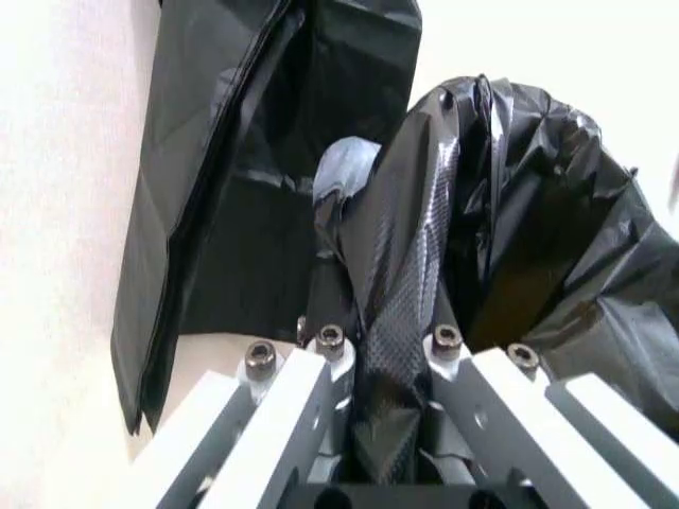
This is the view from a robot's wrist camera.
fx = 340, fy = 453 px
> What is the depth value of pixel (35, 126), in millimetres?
The depth is 218 mm.
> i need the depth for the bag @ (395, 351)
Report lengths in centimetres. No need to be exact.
I'd estimate 9 cm.
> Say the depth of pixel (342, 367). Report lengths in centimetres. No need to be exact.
Its depth is about 9 cm.
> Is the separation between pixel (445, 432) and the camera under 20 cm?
yes
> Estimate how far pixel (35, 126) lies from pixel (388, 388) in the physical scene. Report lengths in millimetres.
Somewhere around 259 mm.
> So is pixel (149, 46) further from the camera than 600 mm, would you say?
no
